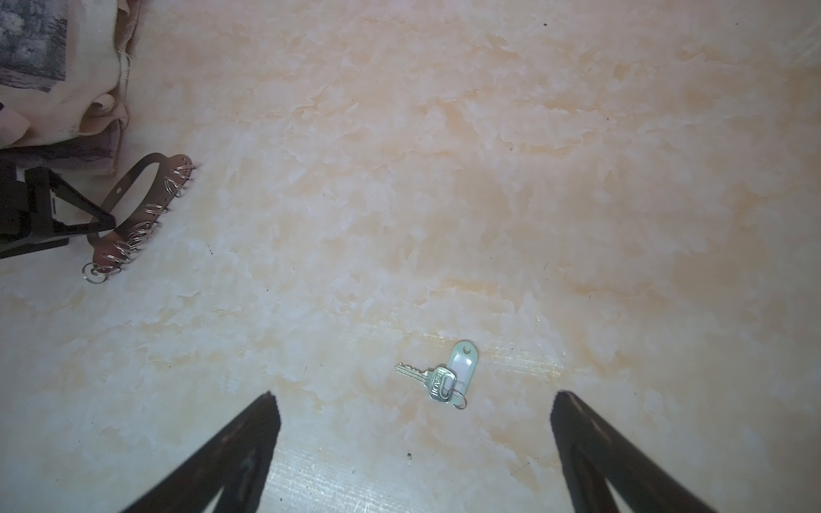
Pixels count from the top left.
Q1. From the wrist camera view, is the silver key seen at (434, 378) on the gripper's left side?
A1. No.

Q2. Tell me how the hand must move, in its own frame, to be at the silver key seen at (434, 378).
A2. Right by 1.7 centimeters, down by 11.6 centimeters, forward by 11.1 centimeters.

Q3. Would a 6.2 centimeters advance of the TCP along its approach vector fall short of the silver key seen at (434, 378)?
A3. Yes.

